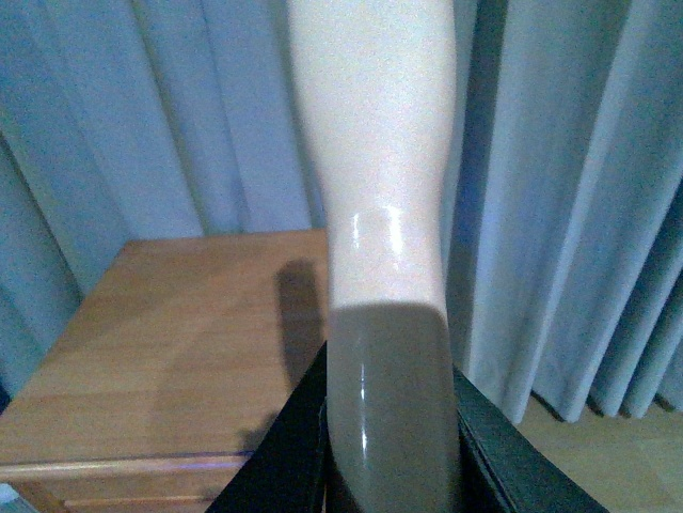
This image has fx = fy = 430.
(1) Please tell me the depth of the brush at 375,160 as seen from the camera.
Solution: Approx. 0.085 m.
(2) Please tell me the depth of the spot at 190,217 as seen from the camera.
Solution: Approx. 0.674 m.
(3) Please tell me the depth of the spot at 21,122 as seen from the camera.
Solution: Approx. 0.584 m.
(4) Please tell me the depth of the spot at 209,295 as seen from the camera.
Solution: Approx. 0.594 m.
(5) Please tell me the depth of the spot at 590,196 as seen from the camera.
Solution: Approx. 0.627 m.
